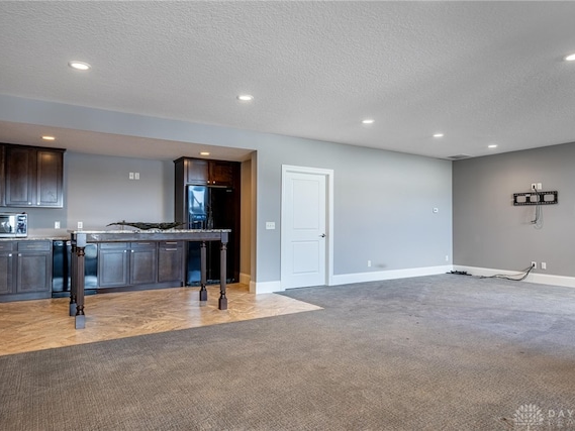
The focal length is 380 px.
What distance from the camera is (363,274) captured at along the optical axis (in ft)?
23.9

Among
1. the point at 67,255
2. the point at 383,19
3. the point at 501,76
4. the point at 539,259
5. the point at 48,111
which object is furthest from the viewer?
the point at 539,259

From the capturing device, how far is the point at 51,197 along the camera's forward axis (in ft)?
19.8

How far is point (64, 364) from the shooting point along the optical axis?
306 cm

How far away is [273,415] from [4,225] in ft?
17.8

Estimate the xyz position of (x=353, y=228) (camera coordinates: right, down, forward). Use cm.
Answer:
(125, 25, 721)

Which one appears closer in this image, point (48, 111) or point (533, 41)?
point (533, 41)

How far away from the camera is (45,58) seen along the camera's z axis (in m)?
3.45

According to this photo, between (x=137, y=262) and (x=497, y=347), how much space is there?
5.27 m

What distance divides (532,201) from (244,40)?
6695mm

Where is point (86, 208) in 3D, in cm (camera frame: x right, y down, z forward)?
(-340, -12, 663)

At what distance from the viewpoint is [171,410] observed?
2298mm

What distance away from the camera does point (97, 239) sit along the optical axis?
421 centimetres

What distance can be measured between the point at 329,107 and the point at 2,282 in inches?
199

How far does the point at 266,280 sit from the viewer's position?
20.4ft

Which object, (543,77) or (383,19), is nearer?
(383,19)

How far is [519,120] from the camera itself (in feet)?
17.4

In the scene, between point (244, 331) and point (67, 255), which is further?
point (67, 255)

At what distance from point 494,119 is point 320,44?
340cm

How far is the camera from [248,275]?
698 cm

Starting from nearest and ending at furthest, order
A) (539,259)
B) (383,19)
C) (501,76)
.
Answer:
(383,19) < (501,76) < (539,259)

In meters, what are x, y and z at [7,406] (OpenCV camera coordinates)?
(-1.68, 1.15, 2.37)

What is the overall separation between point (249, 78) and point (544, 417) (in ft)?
11.8
